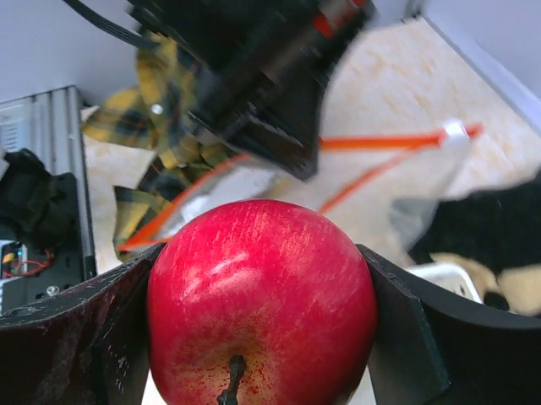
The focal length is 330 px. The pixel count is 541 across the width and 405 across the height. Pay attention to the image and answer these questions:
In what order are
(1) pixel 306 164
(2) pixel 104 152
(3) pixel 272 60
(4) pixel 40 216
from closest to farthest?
(3) pixel 272 60
(1) pixel 306 164
(4) pixel 40 216
(2) pixel 104 152

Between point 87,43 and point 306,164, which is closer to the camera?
point 306,164

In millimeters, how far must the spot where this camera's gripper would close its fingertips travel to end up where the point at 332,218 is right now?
335

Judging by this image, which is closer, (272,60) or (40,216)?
(272,60)

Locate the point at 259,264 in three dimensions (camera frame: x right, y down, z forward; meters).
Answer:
(-0.003, 0.016, 0.087)

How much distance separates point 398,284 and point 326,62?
11.1 cm

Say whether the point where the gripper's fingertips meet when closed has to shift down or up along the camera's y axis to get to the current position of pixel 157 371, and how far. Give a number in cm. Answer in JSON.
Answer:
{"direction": "down", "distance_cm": 2.7}

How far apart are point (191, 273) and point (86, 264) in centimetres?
43.2

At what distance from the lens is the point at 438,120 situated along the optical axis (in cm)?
55.0

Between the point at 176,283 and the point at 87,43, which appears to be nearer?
the point at 176,283

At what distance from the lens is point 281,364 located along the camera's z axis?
0.084m

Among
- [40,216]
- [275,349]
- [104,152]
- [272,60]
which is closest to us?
[275,349]

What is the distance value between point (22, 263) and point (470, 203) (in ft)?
1.823

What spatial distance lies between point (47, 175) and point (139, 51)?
194mm

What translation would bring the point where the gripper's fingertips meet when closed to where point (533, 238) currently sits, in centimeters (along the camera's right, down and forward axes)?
(24.2, 1.0, 14.7)

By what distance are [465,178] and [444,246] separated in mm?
185

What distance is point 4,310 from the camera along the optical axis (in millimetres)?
414

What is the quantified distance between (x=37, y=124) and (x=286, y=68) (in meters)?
0.605

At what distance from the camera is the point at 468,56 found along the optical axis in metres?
0.623

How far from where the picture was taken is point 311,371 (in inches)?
3.30

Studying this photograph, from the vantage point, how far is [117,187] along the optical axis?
1.464ft

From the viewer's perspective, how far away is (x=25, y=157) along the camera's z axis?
37.4 cm

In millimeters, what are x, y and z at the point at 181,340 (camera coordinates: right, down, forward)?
(-23, 35, 84)

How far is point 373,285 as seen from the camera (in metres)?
0.112

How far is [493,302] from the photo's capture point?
345mm

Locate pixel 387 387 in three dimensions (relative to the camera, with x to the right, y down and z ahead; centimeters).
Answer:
(3.7, 5.7, 10.3)

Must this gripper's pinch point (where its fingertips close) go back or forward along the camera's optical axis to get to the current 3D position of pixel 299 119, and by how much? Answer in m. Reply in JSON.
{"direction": "forward", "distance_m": 0.041}
